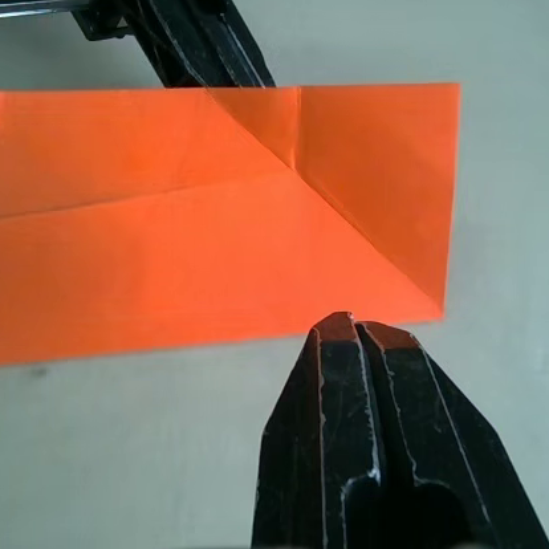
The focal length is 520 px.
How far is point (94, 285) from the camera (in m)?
0.14
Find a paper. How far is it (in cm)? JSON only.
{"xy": [81, 222], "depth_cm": 13.5}
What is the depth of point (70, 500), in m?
0.12
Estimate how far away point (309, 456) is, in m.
0.06
